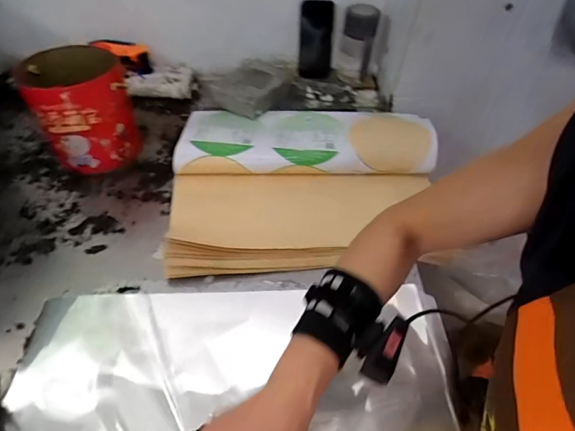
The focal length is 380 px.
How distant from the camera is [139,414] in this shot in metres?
0.438

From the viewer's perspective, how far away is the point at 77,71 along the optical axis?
2.316 ft

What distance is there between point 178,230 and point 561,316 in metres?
0.553

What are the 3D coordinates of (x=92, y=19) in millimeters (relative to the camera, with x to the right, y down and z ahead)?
(-501, -504, 981)

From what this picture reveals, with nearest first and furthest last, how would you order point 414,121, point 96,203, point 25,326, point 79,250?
point 25,326
point 79,250
point 96,203
point 414,121

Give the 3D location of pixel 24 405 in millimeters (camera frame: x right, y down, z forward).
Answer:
(-312, 226, 453)

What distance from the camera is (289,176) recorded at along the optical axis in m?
0.733

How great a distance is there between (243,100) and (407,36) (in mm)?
403

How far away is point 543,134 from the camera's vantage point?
0.998ft

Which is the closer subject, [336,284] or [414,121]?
[336,284]

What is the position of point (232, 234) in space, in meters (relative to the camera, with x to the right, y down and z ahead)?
(-0.098, 0.034, 0.680)

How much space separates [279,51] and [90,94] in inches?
18.69

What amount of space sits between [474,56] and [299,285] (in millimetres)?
808

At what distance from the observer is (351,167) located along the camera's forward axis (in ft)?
2.412

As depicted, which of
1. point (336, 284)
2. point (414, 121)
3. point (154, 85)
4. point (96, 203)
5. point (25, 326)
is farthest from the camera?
point (154, 85)

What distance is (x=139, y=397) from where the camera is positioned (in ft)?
1.478

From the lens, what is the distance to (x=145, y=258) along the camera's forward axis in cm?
62.4

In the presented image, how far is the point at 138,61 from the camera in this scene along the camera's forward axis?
0.911 m

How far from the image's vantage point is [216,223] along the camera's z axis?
0.677 meters

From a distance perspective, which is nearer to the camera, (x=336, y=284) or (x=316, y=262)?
(x=336, y=284)

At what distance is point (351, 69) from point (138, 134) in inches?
21.20

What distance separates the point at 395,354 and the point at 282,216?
13.92 inches

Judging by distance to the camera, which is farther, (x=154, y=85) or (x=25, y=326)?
(x=154, y=85)
